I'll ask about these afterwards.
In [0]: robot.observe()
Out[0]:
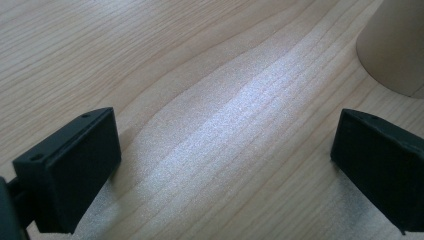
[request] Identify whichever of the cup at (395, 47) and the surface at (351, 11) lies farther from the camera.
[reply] The surface at (351, 11).
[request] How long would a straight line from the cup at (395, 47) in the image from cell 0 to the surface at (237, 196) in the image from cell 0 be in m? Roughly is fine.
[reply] Roughly 0.10 meters.
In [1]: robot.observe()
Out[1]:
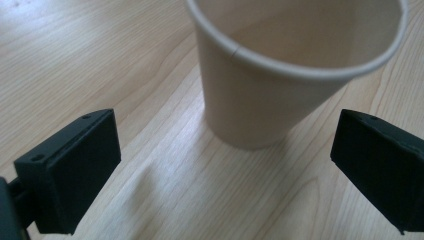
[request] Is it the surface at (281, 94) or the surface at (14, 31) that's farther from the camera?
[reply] The surface at (14, 31).
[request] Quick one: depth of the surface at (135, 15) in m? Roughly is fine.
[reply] Roughly 0.18 meters.
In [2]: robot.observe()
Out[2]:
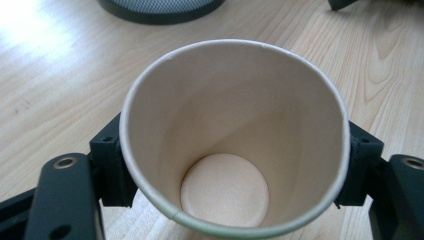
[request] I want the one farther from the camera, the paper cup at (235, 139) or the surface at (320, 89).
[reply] The paper cup at (235, 139).
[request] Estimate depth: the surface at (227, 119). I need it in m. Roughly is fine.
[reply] Roughly 0.13 meters.
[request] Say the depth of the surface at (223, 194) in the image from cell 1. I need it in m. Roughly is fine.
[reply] Roughly 0.12 meters.
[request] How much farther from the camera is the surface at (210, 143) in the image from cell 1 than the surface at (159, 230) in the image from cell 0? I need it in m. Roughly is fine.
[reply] 0.05 meters.
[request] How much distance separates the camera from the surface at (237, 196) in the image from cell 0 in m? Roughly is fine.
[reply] Roughly 0.09 meters.
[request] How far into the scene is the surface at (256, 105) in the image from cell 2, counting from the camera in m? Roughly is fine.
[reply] Roughly 0.11 meters.
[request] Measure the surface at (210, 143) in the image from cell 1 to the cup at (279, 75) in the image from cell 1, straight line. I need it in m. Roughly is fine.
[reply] Roughly 0.08 meters.
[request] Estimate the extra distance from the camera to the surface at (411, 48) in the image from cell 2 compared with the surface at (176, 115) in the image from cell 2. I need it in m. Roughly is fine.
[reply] Roughly 0.15 meters.
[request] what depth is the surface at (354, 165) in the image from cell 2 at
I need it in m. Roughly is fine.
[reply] Roughly 0.07 meters.
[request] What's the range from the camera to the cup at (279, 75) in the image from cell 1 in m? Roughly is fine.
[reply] Roughly 0.06 meters.
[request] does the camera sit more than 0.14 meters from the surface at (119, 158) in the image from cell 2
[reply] No.
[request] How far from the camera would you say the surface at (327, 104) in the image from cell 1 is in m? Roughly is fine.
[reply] Roughly 0.15 meters.
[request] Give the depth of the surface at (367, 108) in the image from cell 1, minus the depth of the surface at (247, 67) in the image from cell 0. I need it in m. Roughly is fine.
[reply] 0.03 meters.
